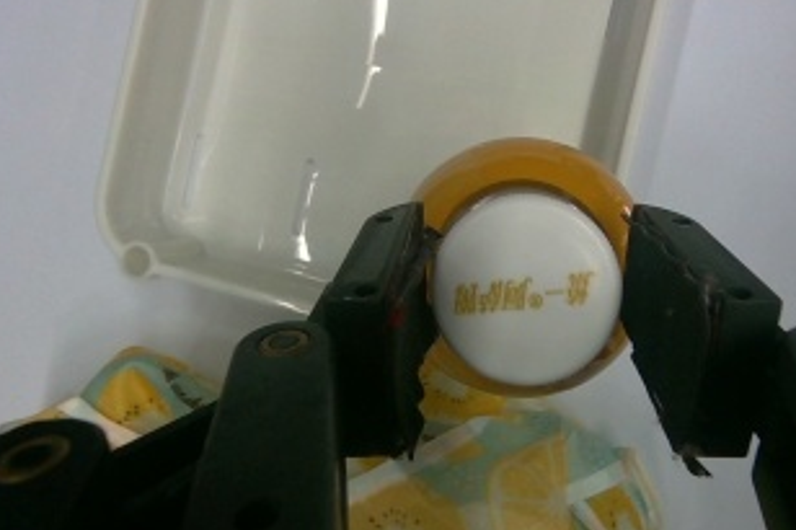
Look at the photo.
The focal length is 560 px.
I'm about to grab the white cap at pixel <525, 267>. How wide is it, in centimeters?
3.2 cm.
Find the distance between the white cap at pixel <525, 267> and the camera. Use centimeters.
9.6 cm.
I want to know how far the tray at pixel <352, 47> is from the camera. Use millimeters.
254 mm.
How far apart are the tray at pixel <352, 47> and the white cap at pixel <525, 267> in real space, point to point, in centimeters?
19.3 cm.
